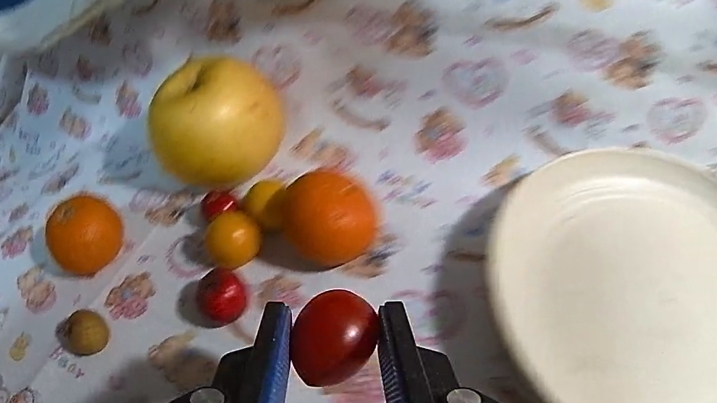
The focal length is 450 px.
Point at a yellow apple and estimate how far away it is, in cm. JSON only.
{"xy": [215, 115], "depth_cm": 23.8}
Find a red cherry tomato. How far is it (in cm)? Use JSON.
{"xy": [335, 327], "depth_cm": 11.3}
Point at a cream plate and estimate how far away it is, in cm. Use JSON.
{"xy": [650, 304], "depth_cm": 17.3}
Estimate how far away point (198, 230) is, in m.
0.258
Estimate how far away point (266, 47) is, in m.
0.286
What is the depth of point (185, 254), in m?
0.245
